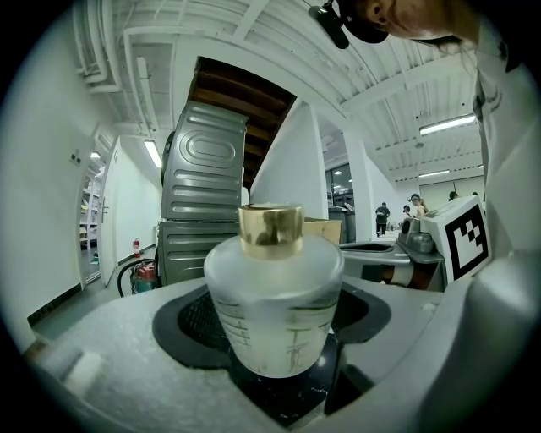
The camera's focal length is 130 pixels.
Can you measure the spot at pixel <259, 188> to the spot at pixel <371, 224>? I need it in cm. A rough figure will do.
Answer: Approximately 181 cm
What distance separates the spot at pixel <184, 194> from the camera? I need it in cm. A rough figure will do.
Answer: Approximately 60 cm
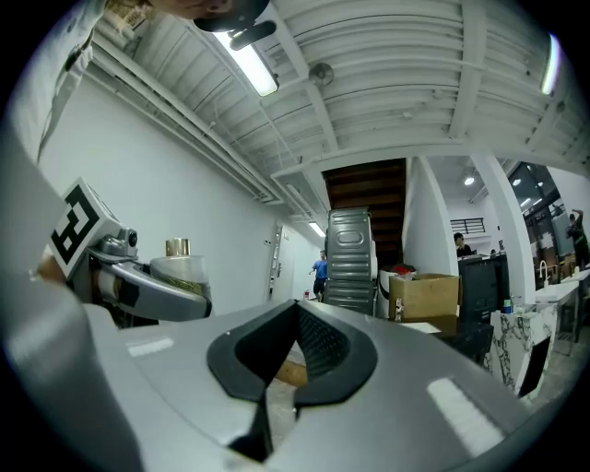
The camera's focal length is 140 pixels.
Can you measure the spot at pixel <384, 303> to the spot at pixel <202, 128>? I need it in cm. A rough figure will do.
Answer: Approximately 303 cm
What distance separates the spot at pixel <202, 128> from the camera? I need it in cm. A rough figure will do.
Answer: Approximately 112 cm
